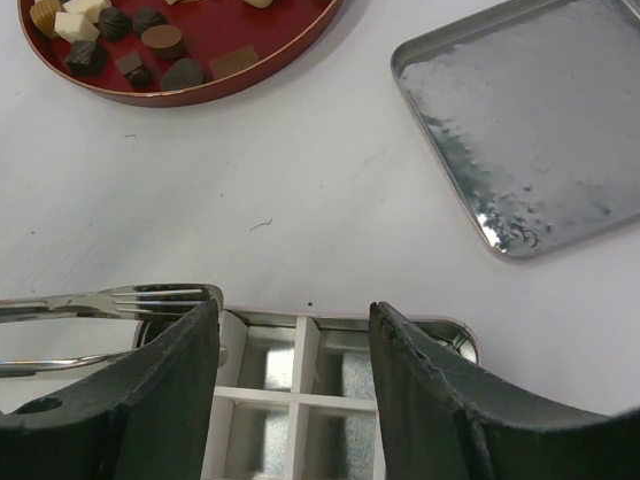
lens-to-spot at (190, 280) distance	13.1 inches
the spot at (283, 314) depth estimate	10.4 inches
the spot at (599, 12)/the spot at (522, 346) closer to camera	the spot at (522, 346)
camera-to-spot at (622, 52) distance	14.2 inches
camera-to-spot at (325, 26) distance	15.6 inches
